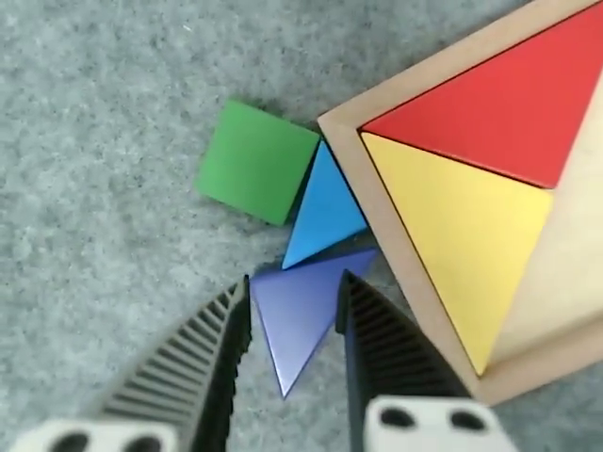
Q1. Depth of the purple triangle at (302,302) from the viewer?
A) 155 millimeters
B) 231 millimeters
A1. A) 155 millimeters

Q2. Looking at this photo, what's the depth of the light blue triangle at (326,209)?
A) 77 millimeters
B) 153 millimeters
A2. B) 153 millimeters

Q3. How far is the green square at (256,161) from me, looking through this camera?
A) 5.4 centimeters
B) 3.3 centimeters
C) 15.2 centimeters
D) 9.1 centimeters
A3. C) 15.2 centimeters

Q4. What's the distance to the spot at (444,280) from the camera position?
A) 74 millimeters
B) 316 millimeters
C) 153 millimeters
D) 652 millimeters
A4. C) 153 millimeters

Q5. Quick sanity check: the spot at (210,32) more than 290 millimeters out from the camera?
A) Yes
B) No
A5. B) No

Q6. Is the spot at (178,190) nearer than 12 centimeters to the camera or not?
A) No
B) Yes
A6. A) No

